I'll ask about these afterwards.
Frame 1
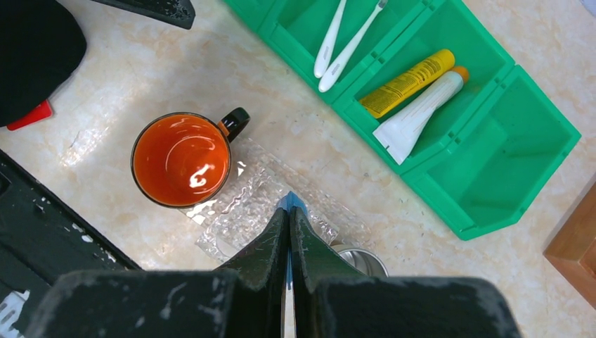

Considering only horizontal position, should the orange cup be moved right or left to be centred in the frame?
right

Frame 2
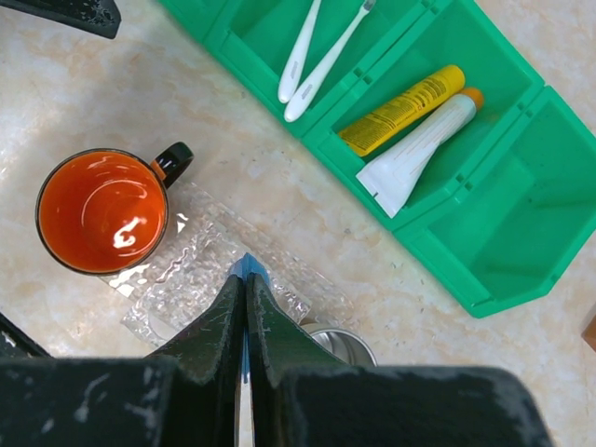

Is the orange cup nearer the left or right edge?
left

